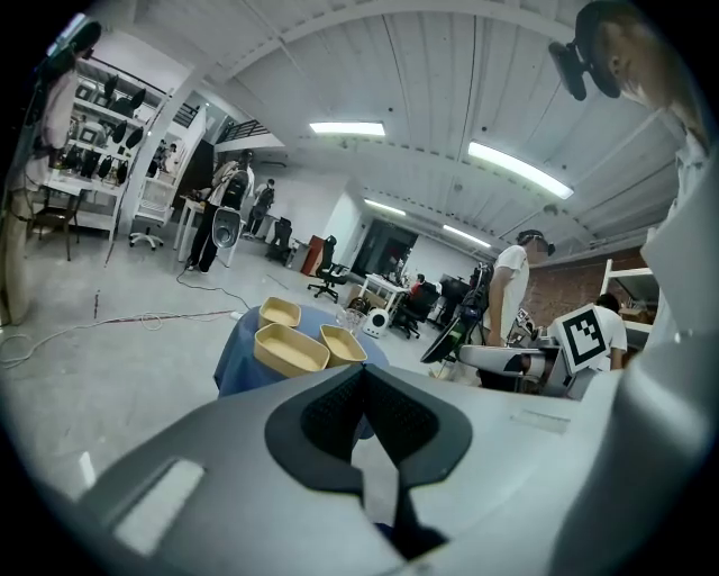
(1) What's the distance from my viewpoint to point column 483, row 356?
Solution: 0.17 metres
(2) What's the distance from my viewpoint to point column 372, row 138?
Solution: 2.28 metres
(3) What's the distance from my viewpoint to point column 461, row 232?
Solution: 3.59 metres
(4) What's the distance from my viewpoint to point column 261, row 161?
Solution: 4.42 metres
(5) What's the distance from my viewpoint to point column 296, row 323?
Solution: 0.50 metres
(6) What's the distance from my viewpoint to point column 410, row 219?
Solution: 4.64 metres
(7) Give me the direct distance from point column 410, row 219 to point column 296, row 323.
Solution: 4.87 metres
